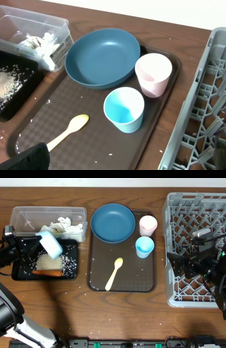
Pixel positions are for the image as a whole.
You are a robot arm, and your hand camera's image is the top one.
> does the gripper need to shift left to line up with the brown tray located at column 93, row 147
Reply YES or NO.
YES
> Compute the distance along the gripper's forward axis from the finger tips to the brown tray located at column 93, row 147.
213 millimetres along the approach axis.
